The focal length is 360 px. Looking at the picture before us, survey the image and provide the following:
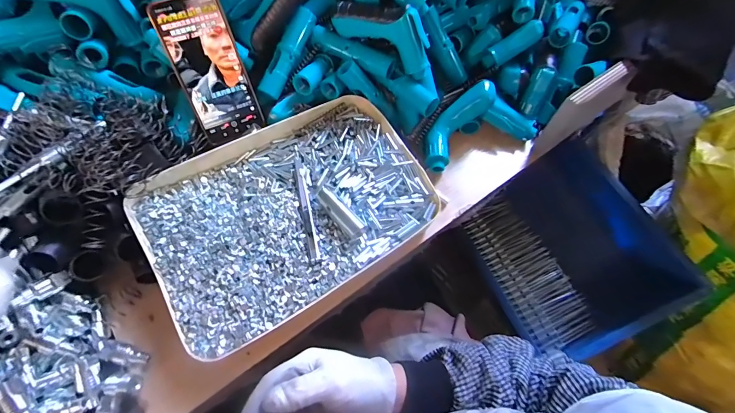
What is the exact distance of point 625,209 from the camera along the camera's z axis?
63.6 centimetres

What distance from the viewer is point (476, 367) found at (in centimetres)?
37.6

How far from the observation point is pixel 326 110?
1.671 feet

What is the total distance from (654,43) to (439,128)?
29.5 centimetres

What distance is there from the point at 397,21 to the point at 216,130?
0.266 metres

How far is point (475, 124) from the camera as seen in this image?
545 millimetres

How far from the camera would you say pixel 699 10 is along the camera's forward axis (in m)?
0.462

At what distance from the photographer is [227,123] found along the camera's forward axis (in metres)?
0.470

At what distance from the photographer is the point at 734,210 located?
0.474 metres

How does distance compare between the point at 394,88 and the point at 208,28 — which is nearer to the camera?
the point at 208,28

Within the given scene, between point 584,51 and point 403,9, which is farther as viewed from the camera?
point 584,51

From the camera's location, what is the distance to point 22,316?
0.375 meters

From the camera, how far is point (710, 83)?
44.9 cm

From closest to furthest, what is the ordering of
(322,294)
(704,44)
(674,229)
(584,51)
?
(322,294) → (704,44) → (584,51) → (674,229)

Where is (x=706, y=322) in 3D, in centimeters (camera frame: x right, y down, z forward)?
(57.0, 19.5, 61.2)

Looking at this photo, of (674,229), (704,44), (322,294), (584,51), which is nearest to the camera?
(322,294)

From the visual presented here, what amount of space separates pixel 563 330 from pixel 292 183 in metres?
0.557

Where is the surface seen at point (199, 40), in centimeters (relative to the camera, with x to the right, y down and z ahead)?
(-19.7, -19.5, 42.9)

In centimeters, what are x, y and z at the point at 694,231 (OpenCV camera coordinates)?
(51.8, 4.0, 57.6)

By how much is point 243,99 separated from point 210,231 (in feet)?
0.579

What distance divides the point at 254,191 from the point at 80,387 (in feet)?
0.885

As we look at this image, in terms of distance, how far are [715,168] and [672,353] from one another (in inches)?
16.11
